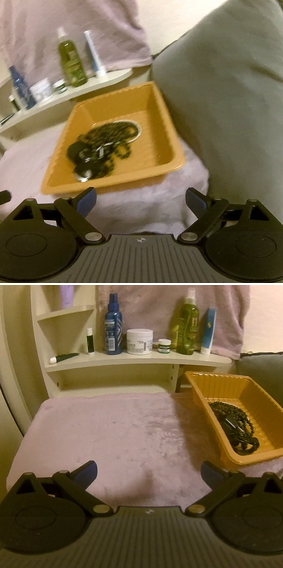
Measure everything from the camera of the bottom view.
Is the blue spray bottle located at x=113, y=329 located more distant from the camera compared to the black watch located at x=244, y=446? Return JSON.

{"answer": true}

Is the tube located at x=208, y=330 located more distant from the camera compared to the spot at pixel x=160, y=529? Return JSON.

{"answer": true}

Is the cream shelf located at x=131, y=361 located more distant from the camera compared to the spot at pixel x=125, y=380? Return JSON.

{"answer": false}

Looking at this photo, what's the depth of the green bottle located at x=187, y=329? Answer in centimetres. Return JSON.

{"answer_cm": 33.6}

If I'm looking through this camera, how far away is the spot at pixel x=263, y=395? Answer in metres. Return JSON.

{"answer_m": 0.318}

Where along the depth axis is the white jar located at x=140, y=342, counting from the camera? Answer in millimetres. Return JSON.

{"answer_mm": 340}

